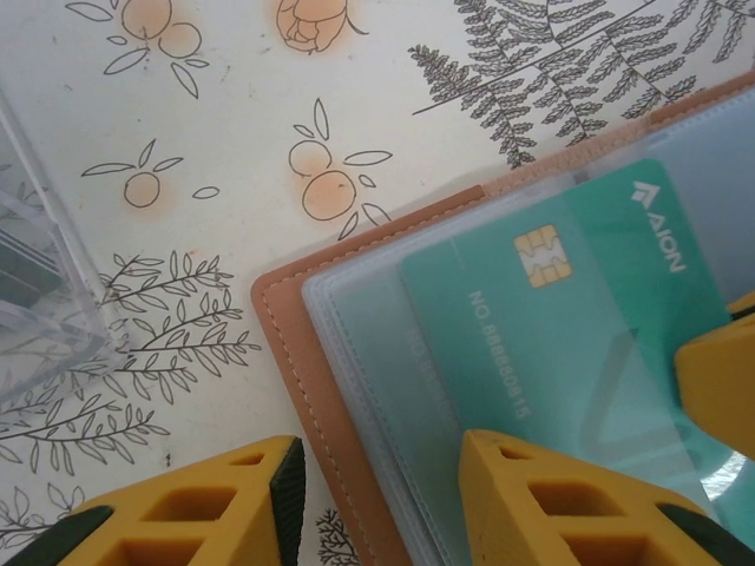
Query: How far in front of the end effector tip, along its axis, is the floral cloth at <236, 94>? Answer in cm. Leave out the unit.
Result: 4.8
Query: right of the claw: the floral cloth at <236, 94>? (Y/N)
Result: N
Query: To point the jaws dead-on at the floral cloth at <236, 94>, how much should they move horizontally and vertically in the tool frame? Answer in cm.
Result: left by 3.5, then up by 6.5
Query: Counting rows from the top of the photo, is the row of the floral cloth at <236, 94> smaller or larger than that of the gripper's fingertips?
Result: smaller
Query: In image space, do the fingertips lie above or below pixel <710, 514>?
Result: above
